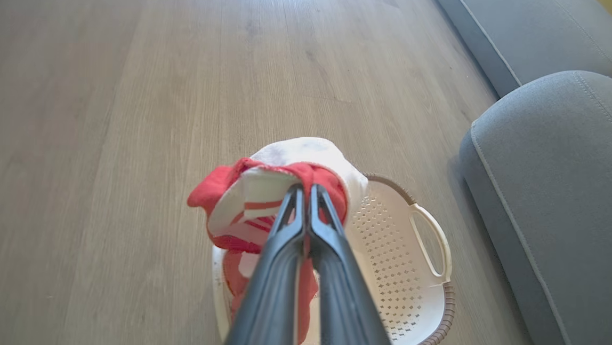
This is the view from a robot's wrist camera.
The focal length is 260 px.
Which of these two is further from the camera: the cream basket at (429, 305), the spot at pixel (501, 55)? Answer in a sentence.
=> The spot at pixel (501, 55) is more distant.
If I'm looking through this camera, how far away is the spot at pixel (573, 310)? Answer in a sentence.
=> It's about 41.1 cm away.
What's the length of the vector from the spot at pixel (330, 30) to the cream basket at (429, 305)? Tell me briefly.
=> Looks like 79.1 cm.
